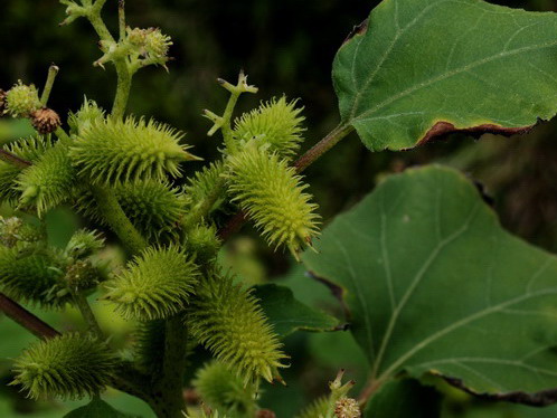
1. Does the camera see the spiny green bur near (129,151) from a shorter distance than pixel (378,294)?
Yes.
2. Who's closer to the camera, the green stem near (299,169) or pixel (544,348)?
green stem near (299,169)
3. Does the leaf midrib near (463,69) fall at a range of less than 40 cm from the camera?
Yes.
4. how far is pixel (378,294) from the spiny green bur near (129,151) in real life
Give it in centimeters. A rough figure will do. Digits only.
12
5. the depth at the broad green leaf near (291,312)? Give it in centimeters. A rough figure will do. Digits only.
27
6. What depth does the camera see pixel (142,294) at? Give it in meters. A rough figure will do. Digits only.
0.23
